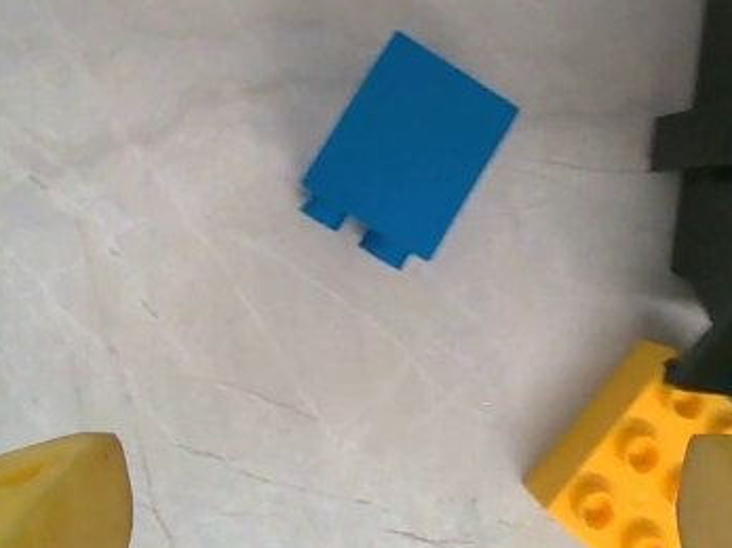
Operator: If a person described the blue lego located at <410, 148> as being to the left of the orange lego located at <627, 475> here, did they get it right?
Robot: yes
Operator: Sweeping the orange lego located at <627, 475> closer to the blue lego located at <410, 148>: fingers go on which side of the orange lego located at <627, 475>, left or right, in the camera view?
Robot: right
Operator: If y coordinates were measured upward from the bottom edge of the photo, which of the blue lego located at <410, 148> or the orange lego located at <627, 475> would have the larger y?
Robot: the blue lego
